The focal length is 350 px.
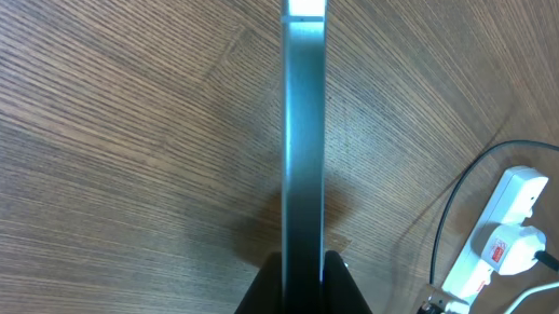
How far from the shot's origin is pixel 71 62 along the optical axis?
164 millimetres

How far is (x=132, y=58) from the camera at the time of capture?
17.2 cm

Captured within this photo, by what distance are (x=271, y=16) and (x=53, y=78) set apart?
0.354ft

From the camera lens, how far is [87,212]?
0.202 m

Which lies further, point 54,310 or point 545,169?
point 545,169

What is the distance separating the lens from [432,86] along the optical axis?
0.844ft

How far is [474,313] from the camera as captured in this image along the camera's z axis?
0.531 metres

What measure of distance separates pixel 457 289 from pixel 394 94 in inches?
11.94

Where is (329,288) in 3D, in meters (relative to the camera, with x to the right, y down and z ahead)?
(0.011, 0.027, 0.073)

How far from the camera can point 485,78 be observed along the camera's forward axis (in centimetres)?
27.5

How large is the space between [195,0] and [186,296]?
0.666 feet

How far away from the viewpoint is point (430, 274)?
15.69 inches

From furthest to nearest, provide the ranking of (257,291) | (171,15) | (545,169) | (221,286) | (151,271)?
1. (545,169)
2. (221,286)
3. (151,271)
4. (171,15)
5. (257,291)

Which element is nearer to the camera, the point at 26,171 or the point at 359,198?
the point at 26,171

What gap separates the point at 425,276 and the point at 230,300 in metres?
0.244

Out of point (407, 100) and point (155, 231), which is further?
point (407, 100)

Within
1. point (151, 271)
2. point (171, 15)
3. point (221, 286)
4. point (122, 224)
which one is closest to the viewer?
point (171, 15)

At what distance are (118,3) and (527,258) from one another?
42.5 centimetres

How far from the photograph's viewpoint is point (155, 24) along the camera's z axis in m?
0.168

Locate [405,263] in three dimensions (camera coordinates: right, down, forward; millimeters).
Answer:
(136, 115, 370)

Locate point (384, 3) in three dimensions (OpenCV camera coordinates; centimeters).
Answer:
(6.5, -9.5, 20.8)

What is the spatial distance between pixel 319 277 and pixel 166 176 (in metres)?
0.158

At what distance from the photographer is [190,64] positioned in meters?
0.183
